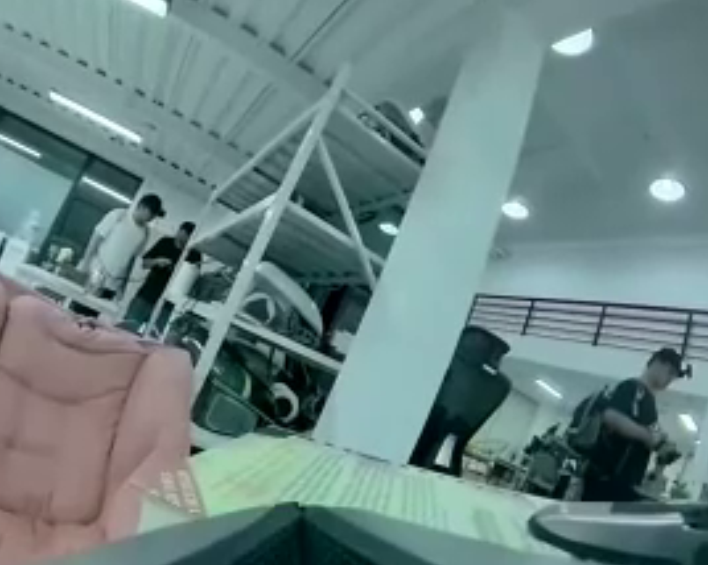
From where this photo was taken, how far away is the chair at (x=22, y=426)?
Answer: approximately 711mm
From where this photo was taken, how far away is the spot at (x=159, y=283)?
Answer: approximately 3455mm
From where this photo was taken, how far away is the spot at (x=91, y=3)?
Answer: approximately 2696mm
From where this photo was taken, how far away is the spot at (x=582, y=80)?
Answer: approximately 3595mm
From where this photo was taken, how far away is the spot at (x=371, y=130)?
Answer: approximately 1548mm
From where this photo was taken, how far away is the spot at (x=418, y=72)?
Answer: approximately 2571mm
